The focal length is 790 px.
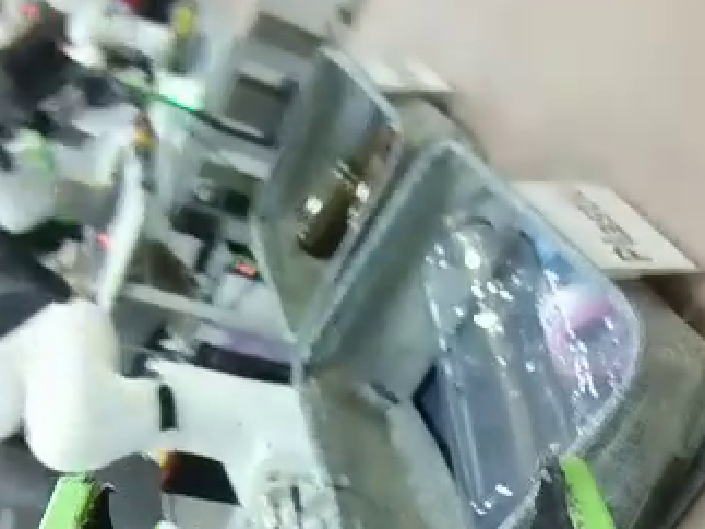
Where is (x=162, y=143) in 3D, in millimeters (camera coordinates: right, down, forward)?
(-601, -390, 2455)

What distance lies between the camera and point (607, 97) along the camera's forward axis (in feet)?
1.753

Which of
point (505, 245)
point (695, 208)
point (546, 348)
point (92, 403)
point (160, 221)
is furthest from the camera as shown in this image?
point (160, 221)

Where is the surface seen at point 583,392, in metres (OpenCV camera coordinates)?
(0.141, 0.076, 0.464)

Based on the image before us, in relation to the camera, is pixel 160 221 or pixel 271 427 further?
pixel 160 221

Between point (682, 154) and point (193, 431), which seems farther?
point (193, 431)

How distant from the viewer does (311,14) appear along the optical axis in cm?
324.8

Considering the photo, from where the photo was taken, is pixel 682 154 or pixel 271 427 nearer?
pixel 682 154

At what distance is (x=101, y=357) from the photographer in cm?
92.0

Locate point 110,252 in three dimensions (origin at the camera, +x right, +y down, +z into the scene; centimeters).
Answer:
(-78.8, -4.3, 250.1)

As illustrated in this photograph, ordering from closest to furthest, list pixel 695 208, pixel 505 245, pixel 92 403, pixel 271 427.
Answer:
pixel 695 208, pixel 505 245, pixel 92 403, pixel 271 427

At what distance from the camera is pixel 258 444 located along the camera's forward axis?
100.8 centimetres

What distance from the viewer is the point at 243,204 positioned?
2462 millimetres

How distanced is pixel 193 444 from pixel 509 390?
57.1 centimetres

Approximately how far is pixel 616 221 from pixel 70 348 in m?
0.672

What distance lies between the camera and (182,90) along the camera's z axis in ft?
7.809

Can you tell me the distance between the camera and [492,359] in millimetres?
561

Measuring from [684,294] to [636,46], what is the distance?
0.623 ft

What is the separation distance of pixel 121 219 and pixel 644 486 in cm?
234.3

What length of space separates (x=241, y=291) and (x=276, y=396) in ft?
5.276

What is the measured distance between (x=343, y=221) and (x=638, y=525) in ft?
1.588

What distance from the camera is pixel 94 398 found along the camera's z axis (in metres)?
0.901

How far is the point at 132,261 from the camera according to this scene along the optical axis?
8.046ft
